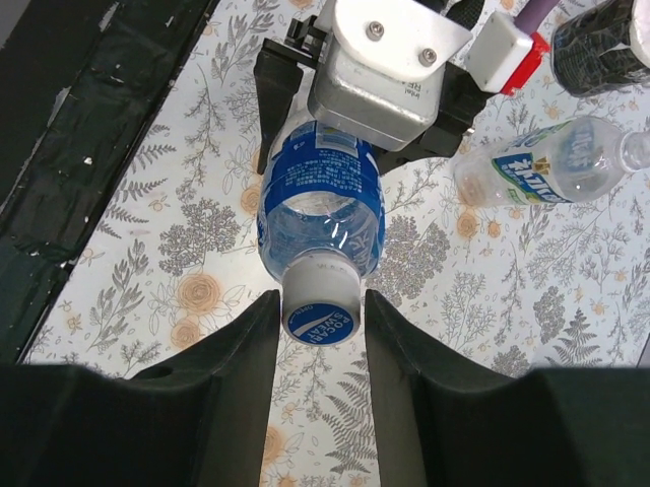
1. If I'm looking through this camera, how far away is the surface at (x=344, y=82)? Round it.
Roughly 13 centimetres
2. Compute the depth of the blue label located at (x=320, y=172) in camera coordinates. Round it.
Roughly 18 centimetres
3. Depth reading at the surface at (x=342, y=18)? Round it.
Roughly 12 centimetres
